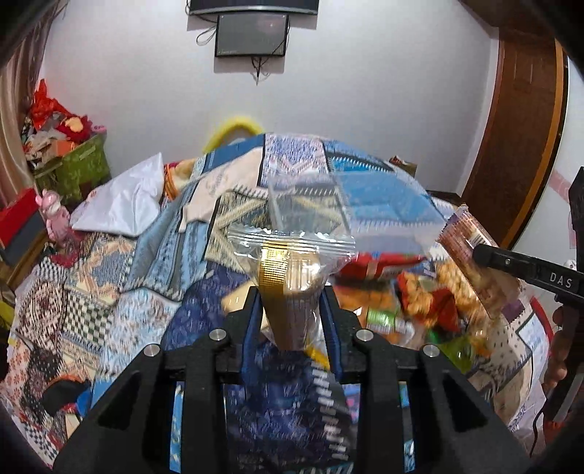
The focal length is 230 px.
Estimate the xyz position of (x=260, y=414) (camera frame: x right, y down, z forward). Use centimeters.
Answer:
(-2.9, 15.8, 15.0)

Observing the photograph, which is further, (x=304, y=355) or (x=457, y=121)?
(x=457, y=121)

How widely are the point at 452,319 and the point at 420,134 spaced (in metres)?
1.739

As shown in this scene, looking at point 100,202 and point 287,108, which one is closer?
point 100,202

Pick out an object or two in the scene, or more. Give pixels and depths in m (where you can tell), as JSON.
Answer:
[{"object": "white pillow", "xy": [128, 204], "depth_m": 0.620}, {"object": "clear-wrapped biscuit pack", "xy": [288, 277]}, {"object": "wooden door", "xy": [522, 127]}]

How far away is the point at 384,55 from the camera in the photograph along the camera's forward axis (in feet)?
3.361

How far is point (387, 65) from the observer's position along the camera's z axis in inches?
42.21

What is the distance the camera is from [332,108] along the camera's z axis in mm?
1264

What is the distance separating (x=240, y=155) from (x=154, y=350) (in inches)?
24.16

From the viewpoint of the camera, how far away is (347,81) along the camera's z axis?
1.150 m

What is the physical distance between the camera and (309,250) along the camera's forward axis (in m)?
0.108

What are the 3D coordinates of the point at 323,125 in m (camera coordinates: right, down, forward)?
(0.203, -0.723, 1.335)

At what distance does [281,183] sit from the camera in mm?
469

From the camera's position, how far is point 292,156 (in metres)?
0.543

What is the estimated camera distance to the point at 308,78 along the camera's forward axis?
111.9cm

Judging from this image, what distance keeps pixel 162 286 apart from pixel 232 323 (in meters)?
0.267

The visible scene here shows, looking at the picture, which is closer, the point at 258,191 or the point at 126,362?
the point at 126,362

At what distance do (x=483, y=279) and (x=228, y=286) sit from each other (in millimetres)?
288
